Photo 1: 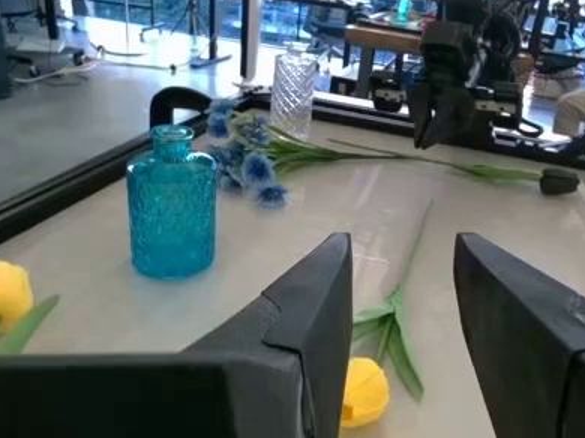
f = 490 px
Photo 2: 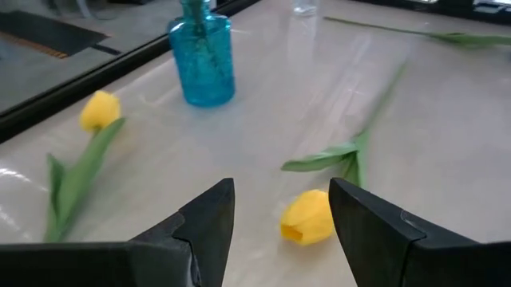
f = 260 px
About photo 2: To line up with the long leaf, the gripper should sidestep left.
